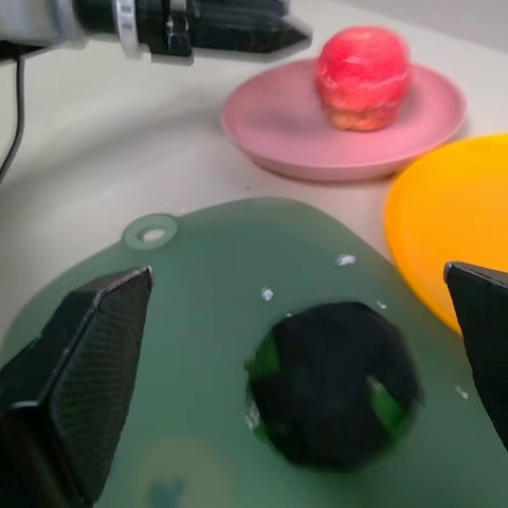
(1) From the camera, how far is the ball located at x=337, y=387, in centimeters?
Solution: About 14.2 cm.
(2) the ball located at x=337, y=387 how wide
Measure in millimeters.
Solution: About 61 mm.
